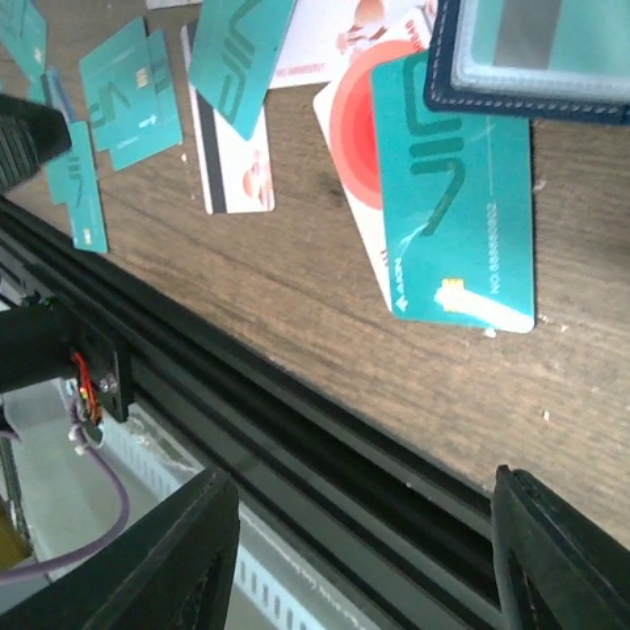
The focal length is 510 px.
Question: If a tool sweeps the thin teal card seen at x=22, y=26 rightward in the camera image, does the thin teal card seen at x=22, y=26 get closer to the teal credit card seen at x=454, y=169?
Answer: Yes

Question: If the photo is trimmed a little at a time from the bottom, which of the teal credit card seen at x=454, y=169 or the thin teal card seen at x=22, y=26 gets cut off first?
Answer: The teal credit card

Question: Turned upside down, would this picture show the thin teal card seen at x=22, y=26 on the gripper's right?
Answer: Yes

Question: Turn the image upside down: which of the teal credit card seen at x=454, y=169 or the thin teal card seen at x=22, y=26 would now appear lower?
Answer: The thin teal card

